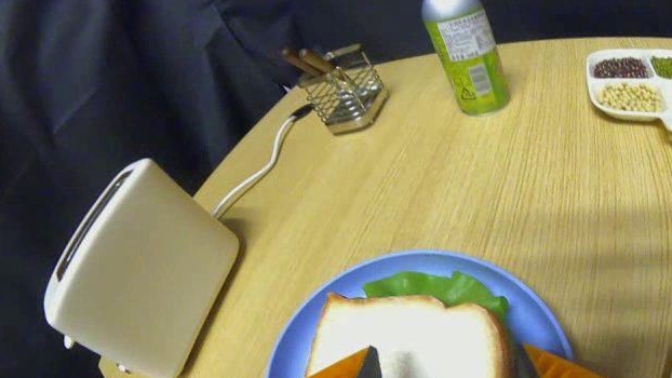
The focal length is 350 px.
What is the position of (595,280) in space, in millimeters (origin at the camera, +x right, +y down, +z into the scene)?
(162, 68, 175)

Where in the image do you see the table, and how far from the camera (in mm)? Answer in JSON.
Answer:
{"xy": [607, 185], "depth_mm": 217}

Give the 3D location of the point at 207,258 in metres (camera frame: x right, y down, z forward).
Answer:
(-0.142, 0.080, 0.359)

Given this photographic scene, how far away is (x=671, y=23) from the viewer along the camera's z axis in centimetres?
31.2

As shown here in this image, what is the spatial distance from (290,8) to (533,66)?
2.329 feet

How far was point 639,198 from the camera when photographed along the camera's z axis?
192mm

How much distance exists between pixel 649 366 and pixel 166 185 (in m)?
0.418

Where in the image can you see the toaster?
(140, 272)

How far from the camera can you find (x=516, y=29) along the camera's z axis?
53.4 centimetres

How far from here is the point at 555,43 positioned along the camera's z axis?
1.367 feet

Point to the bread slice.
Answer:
(422, 374)

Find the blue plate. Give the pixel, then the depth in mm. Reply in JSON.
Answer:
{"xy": [536, 325], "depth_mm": 157}

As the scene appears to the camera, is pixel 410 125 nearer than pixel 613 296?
No

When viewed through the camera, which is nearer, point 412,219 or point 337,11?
point 412,219

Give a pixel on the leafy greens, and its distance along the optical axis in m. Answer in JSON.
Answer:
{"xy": [445, 286], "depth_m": 0.215}

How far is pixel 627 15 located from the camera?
1.192 ft

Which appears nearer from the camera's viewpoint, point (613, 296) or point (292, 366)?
point (613, 296)

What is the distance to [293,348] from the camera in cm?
24.2

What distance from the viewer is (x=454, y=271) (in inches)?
8.60

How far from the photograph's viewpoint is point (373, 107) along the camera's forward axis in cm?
47.0

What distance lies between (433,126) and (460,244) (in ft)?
0.631

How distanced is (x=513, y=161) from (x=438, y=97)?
0.624ft

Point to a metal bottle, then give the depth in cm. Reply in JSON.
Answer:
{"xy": [465, 44], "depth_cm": 30.6}
